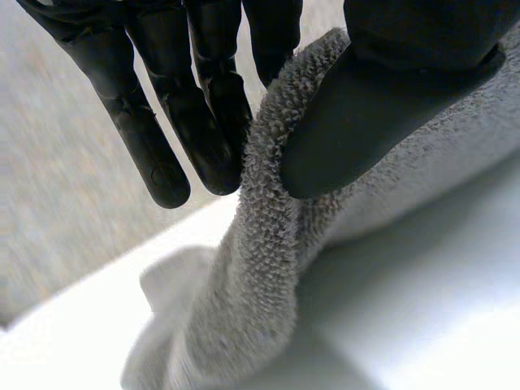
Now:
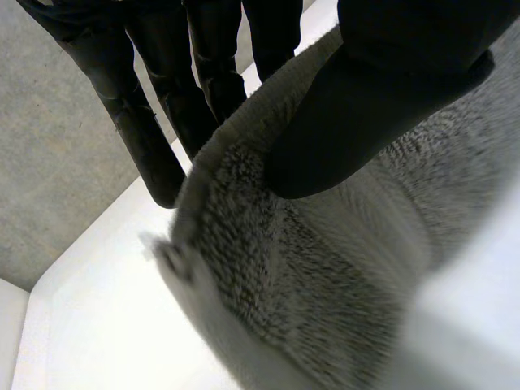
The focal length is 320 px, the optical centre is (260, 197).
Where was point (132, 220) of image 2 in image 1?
[33, 365]
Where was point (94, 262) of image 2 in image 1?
out of view
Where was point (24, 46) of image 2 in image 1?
out of view
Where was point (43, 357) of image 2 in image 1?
out of view
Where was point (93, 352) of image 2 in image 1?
out of view
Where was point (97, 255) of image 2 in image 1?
out of view
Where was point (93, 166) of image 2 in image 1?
[1, 288]
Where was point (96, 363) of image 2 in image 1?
out of view
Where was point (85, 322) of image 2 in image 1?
out of view
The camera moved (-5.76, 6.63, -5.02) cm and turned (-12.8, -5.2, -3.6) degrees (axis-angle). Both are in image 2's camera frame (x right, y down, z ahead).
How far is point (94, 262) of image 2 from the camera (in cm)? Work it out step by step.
In image 1: out of view, so can't triangulate
Depth by eye ~ 52.1 cm
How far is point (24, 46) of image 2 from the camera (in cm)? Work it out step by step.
In image 1: out of view, so can't triangulate
Depth by eye ~ 56.0 cm
